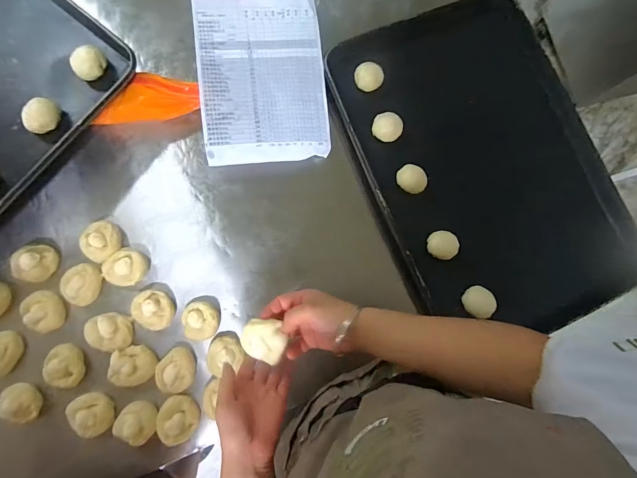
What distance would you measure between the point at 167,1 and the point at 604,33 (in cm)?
146.8

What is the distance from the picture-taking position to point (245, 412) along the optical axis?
1.234 feet

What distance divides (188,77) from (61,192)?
0.954 feet

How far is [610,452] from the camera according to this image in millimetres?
174

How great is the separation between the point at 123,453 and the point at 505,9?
1.043 metres

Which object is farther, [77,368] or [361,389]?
[77,368]

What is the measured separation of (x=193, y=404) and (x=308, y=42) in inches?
24.53

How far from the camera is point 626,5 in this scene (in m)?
1.099

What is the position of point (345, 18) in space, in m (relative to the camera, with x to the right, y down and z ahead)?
(0.056, -0.458, 0.678)

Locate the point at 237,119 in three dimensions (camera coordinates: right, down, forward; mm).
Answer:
(-133, -195, 536)

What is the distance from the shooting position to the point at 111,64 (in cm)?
52.4

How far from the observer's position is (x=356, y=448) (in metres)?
0.249

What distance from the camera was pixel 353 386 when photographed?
42.7 centimetres

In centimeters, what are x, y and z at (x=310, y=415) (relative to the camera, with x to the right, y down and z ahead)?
(-1.0, 22.6, 41.8)

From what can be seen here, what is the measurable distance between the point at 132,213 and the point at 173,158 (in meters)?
0.118

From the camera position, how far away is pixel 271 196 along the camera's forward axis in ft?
1.858

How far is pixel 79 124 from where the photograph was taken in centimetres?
48.3

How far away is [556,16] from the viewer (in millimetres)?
1376

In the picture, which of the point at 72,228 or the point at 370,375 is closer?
the point at 370,375

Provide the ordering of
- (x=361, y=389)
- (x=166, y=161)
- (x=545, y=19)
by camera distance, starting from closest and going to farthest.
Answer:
(x=361, y=389)
(x=166, y=161)
(x=545, y=19)

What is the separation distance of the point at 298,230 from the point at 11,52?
0.544 meters

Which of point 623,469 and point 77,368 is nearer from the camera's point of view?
point 623,469

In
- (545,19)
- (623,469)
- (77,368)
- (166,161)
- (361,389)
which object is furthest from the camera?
(545,19)
